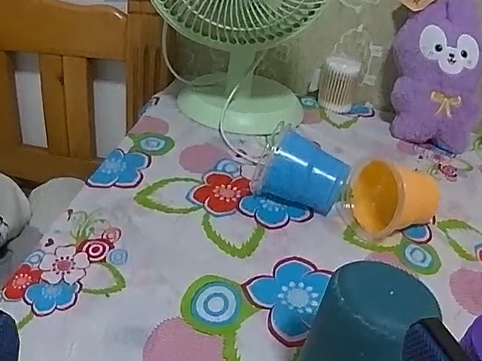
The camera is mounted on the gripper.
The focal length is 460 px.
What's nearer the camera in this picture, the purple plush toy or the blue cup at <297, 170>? the blue cup
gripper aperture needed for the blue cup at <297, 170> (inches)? 3.1 inches
